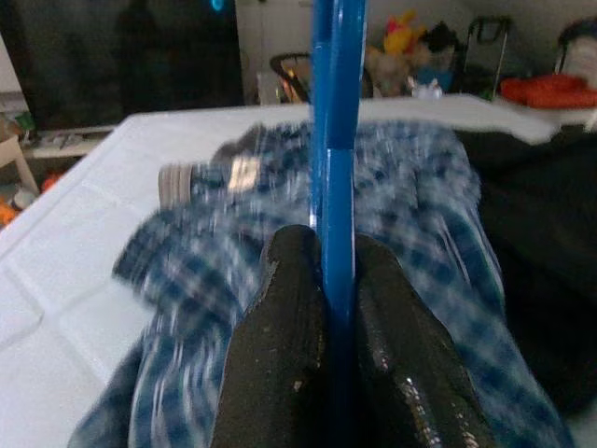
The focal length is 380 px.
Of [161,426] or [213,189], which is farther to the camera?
[213,189]

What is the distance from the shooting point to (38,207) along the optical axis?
412mm

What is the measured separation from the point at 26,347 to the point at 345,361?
253 mm

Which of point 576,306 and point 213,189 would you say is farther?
point 213,189

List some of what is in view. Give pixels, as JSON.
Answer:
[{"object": "hanger", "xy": [334, 139]}]

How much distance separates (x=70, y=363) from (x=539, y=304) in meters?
0.267

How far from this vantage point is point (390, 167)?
27.0 centimetres

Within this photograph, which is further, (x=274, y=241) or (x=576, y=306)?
(x=576, y=306)

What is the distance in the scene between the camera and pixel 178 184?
349 millimetres

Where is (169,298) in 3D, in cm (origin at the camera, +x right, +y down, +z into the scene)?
(-7.2, 4.1, 20.4)

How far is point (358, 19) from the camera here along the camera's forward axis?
0.073 m

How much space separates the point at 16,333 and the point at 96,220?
0.159 m

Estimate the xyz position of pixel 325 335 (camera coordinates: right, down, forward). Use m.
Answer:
(0.003, 0.019, 0.063)

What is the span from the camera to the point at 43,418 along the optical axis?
0.640 ft

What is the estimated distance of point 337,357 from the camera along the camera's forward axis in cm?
6.8

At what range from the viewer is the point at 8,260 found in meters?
0.322

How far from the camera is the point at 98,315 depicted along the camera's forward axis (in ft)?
0.860

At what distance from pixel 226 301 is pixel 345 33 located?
15.5 cm
